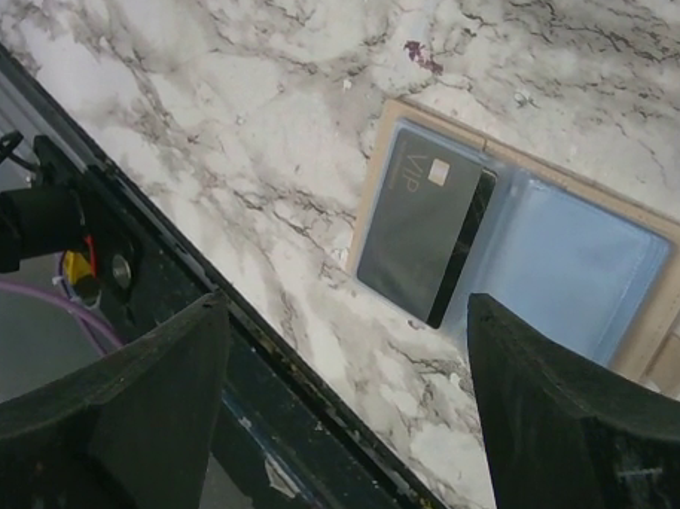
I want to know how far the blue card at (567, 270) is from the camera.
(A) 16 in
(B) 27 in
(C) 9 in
C

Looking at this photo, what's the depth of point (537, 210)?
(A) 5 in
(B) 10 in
B

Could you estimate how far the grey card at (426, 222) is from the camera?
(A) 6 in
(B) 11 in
B

